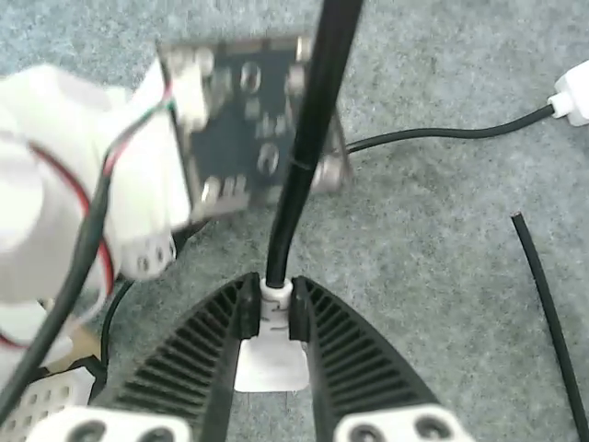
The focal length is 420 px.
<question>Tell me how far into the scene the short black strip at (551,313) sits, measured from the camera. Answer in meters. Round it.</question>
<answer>0.23 meters</answer>
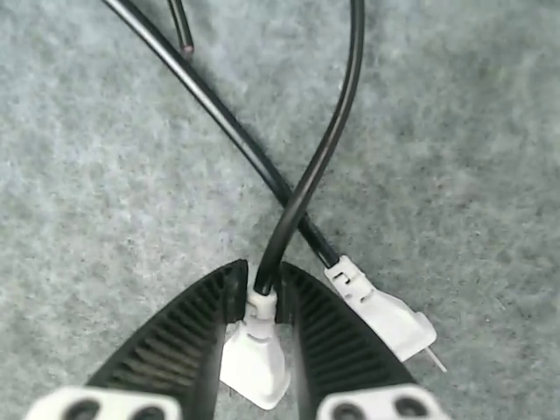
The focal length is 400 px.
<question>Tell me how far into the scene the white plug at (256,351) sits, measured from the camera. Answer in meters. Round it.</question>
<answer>0.13 meters</answer>
